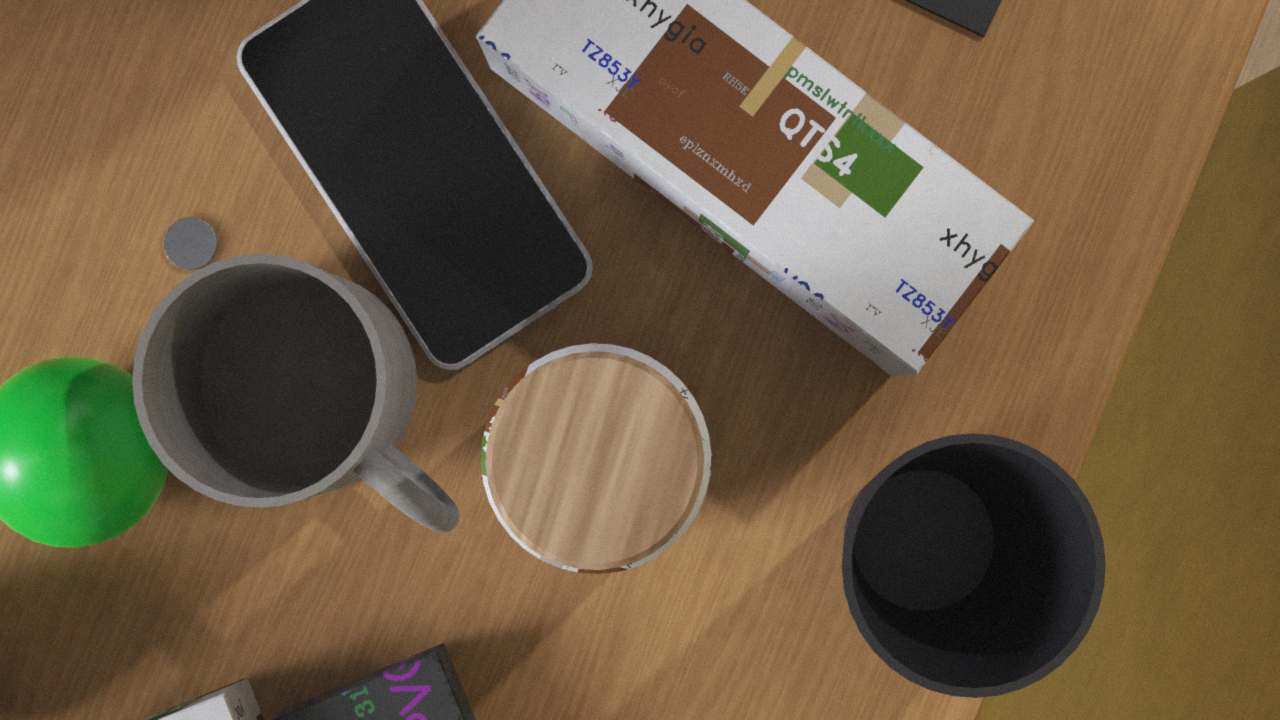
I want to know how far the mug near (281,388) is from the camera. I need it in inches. 28in
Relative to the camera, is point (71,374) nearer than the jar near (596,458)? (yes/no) no
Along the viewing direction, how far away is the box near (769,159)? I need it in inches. 26in
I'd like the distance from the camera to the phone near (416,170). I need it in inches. 28in
